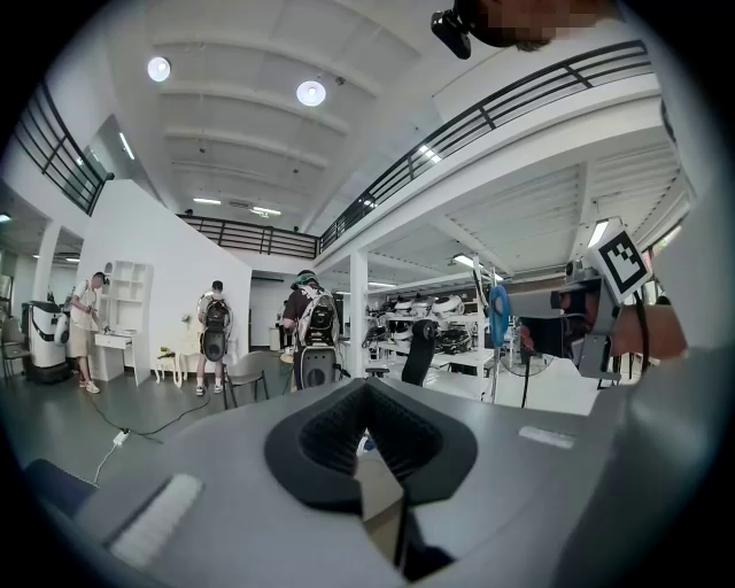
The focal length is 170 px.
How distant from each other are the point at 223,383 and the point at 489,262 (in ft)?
18.77

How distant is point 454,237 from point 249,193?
24.259 feet

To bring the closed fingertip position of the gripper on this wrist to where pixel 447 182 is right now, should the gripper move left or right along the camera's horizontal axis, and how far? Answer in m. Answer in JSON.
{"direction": "right", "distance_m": 0.876}

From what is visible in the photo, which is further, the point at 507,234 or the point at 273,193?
the point at 273,193

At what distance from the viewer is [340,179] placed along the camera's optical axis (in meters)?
4.62

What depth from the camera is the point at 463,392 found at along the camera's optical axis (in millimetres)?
1483

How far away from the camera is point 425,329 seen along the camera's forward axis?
1303 mm

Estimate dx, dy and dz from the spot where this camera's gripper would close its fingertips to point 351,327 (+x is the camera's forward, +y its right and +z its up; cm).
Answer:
(295.9, -27.4, -58.8)

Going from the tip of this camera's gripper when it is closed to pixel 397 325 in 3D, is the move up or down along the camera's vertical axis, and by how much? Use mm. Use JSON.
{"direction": "down", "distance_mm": 508}

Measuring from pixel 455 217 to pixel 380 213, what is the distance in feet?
3.85

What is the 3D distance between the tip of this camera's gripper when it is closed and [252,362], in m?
2.09

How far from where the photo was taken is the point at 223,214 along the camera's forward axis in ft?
19.05

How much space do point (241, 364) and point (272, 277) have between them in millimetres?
3975

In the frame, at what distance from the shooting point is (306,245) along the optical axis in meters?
5.16

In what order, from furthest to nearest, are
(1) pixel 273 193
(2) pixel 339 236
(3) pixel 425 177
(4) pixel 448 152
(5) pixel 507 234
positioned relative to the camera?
(1) pixel 273 193, (2) pixel 339 236, (5) pixel 507 234, (4) pixel 448 152, (3) pixel 425 177

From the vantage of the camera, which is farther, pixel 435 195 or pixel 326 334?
pixel 435 195

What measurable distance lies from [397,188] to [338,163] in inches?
122.95

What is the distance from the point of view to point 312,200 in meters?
6.34

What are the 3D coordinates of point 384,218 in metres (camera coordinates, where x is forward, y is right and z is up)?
(2.485, 0.262, 1.112)

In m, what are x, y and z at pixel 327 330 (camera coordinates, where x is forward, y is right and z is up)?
(1.483, -0.342, -0.334)

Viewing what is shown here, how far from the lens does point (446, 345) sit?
1.77m

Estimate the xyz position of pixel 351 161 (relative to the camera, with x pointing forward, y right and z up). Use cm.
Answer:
(416.7, -41.4, 368.1)

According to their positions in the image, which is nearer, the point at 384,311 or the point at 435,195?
the point at 435,195

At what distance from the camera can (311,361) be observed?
132.8 centimetres

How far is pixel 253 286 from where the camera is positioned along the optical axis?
460.4 cm

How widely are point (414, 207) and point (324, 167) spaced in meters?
4.91

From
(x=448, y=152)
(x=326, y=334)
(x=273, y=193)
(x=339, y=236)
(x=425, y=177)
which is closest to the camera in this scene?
(x=326, y=334)
